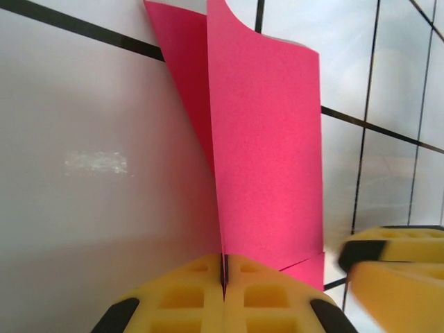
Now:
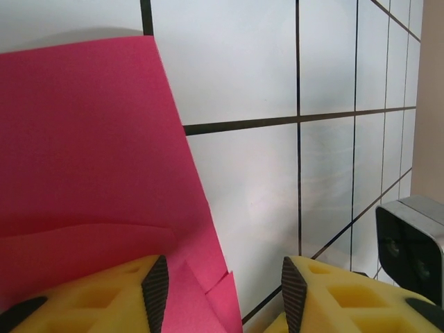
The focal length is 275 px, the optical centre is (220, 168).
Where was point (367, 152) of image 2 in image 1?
[426, 188]
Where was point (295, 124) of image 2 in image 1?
[361, 128]
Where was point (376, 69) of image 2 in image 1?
[443, 108]
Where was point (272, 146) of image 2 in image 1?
[338, 139]
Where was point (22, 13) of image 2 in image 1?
out of view
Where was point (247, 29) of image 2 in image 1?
[332, 28]
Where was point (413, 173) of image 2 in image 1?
out of view
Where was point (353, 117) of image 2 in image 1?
[416, 146]
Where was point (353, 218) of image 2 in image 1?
hidden
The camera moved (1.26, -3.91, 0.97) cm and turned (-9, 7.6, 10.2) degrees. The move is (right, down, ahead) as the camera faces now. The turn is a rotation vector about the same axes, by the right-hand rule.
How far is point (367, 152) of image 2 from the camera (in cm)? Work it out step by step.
Same point in image 1: (426, 188)
Lens distortion: small
Corrected for the turn = (426, 188) rotated by (9, -7.6, -10.2) degrees = (372, 114)
Disparity in y = 114 − 152 = -38 px
Pixels from centre = 114 − 168 = -54 px
Depth = (focal length × move down − pixels from centre × move ahead) / disparity = (275 × (-3.91) − (-54) × 0.97) / (-38) = (-1075.25 − (-52.38)) / (-38) = -1022.87 / (-38) = 26.9 cm
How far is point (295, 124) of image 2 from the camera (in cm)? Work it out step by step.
Same point in image 1: (361, 128)
Lens distortion: small
Corrected for the turn = (361, 128) rotated by (9, -7.6, -10.2) degrees = (310, 65)
Disparity in y = 65 − 124 = -59 px
Pixels from centre = 65 − 168 = -103 px
Depth = (focal length × move down − pixels from centre × move ahead) / disparity = (275 × (-3.91) − (-103) × 0.97) / (-59) = (-1075.25 − (-99.91)) / (-59) = -975.34 / (-59) = 16.5 cm
